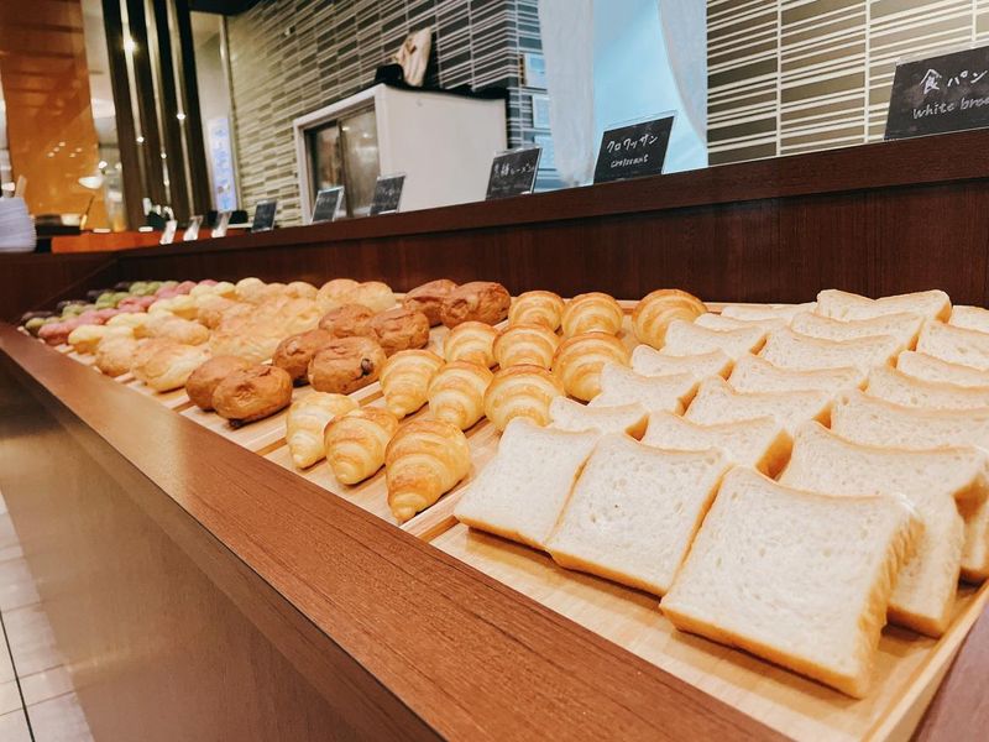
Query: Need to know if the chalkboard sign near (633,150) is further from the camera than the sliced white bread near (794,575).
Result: Yes
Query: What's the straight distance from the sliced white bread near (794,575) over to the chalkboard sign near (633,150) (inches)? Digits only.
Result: 23.9
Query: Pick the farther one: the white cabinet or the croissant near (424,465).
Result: white cabinet
